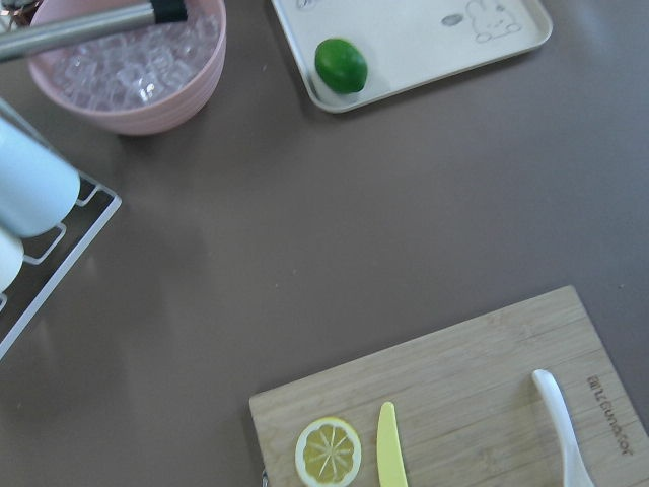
(1) Nearer to camera: the point at (542, 16), or the point at (520, 447)?
Solution: the point at (520, 447)
(2) Work out how much farther the pink ice bowl seen at (132, 60) lies from the camera than the point at (152, 431) does. Give it in millimeters.
Solution: ~81 mm
(3) Distance from camera to the point at (185, 381): does it exceed 170 mm?
Solution: yep
(4) Which has more distance from the camera: the point at (334, 212) or the point at (522, 420)?
Solution: the point at (334, 212)
(5) Kindly provide the distance between the point at (425, 150) and the pink ice bowl seen at (132, 60). Give it in millimeters.
Solution: ~314 mm
(6) Checking: how far is the point at (425, 150) from my camera right now in millimeters?
Solution: ~499 mm
(7) Measure the straight-line distance from the point at (522, 420) to the point at (334, 212). Give it in millimeters.
Solution: ~250 mm
